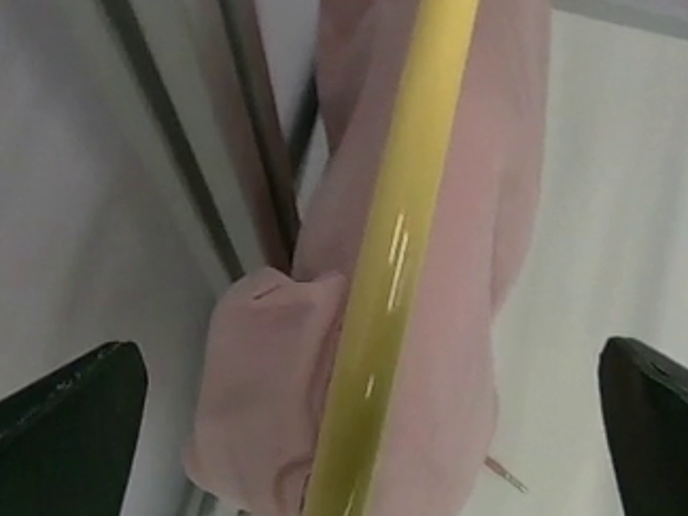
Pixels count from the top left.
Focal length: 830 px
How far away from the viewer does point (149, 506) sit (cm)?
The distance from the camera to point (149, 506) is 45.9 cm.

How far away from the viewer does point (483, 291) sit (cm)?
The distance from the camera to point (483, 291) is 26.9 cm.

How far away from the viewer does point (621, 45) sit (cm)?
The distance from the camera to point (621, 45) is 65.4 cm.

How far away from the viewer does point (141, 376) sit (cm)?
The distance from the camera to point (141, 376) is 15.2 cm.

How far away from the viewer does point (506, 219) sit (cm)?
The distance from the camera to point (506, 219) is 31.1 cm.

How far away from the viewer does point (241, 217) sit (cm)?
The distance from the camera to point (241, 217) is 30.0 cm.

